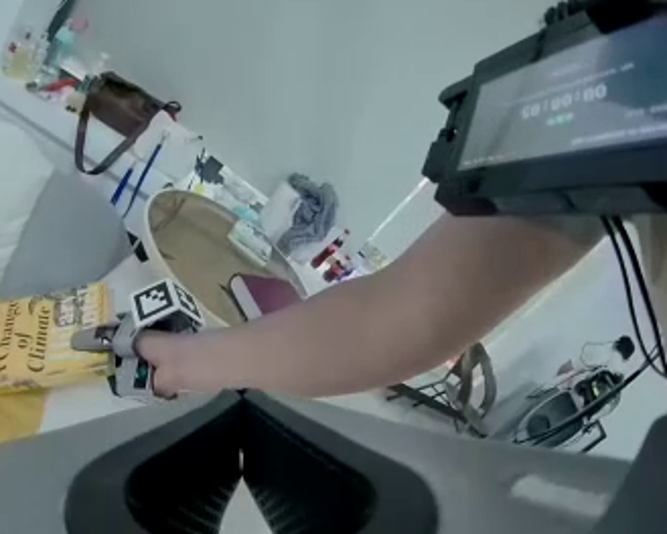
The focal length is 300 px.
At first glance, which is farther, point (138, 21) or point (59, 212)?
point (138, 21)

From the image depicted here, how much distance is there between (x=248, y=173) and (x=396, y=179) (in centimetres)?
70.2

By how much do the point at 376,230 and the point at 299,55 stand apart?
898mm

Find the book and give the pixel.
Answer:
[41, 334]

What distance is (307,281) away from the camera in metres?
1.420

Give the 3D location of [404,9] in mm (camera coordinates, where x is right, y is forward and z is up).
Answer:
(354, 1054, 1042)

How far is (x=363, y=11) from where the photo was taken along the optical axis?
1020 millimetres

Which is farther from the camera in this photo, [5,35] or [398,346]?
[5,35]

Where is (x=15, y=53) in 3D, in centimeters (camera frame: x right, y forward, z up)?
(-103.2, 52.6, 73.5)

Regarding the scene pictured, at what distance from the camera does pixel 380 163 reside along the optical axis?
1.396 m

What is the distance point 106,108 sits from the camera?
2.754 feet

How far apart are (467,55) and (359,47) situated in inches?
20.93

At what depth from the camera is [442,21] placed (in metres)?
1.119

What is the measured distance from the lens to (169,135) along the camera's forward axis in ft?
2.915

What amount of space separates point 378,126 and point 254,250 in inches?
32.00

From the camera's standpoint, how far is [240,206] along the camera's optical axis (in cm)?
123.4

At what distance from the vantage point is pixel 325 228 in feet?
4.184

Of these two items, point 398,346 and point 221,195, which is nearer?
point 398,346
